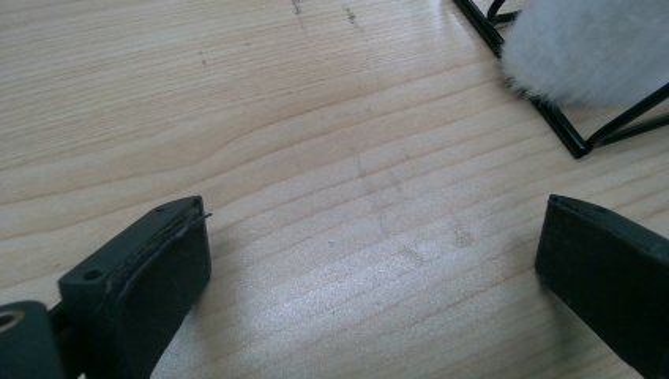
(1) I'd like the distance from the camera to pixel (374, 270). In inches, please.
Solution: 4.0 in
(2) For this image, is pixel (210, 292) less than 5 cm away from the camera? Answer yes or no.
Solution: No
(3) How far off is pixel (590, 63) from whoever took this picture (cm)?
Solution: 10.6 cm
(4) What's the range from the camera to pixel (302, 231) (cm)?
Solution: 10.8 cm
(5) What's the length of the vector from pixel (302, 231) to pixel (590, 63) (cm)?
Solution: 10.4 cm
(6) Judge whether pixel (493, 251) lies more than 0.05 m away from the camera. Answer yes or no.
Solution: Yes
